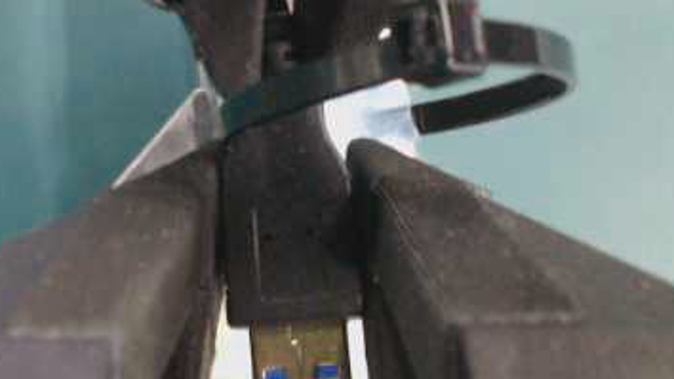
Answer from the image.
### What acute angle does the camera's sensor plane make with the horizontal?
14°

